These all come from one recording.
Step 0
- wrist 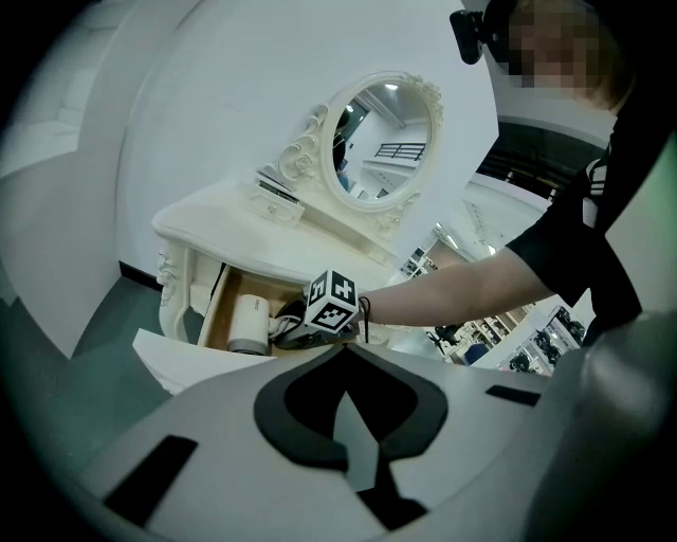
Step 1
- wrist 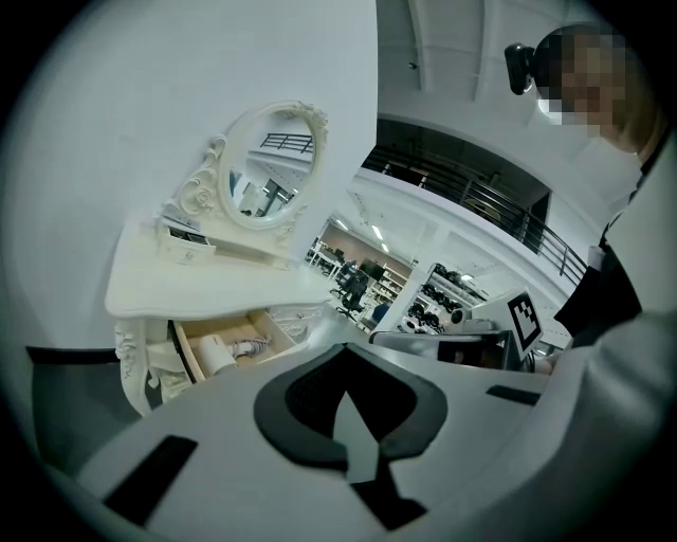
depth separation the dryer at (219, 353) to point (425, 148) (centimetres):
341
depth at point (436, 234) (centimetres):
257
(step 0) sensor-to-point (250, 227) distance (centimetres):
35
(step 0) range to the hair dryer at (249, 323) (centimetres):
25
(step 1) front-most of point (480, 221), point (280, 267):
point (280, 267)
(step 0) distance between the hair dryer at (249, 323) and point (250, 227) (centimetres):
22
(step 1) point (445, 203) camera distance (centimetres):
242
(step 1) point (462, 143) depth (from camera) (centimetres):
282
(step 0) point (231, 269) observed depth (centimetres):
36
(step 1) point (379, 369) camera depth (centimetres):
7
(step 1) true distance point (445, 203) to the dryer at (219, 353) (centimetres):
332
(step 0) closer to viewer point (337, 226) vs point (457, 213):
point (337, 226)
